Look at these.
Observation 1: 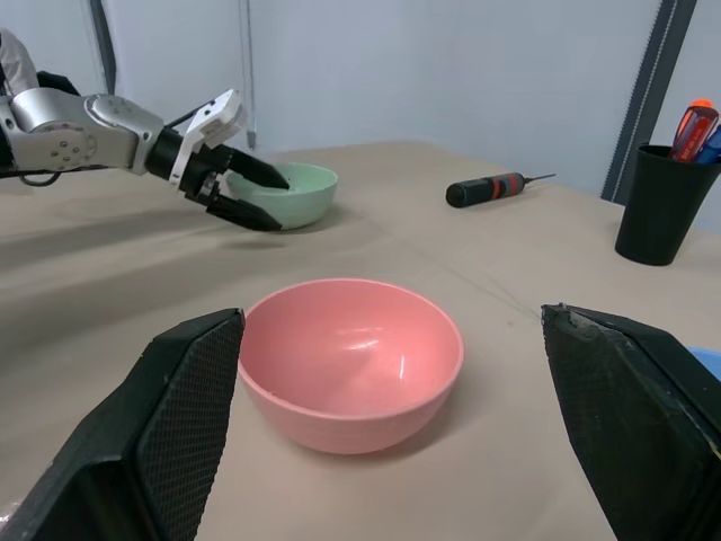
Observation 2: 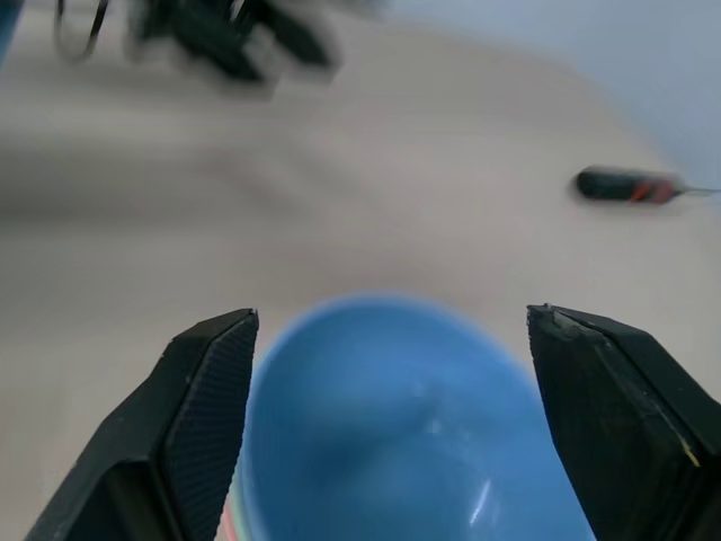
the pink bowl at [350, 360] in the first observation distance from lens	30.5 cm
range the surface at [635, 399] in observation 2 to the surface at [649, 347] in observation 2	1.2 cm
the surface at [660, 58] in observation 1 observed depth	72.8 cm
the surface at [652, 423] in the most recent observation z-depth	6.0 cm
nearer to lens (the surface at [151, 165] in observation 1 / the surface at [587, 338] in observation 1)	The surface at [587, 338] in observation 1
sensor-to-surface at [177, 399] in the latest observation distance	6.3 cm
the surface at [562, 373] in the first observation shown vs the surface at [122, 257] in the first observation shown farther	The surface at [122, 257] in the first observation shown
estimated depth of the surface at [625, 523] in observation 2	6.5 cm
